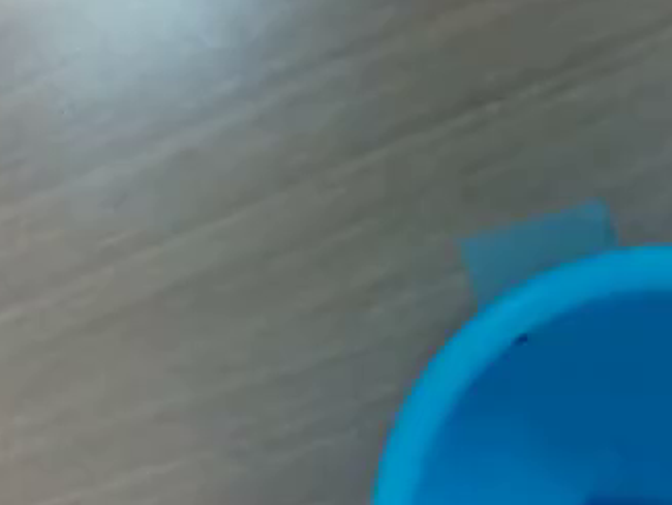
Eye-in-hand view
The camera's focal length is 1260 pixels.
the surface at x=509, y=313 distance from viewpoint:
0.20 meters
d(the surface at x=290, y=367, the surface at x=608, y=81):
0.09 meters
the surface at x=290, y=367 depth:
0.28 meters
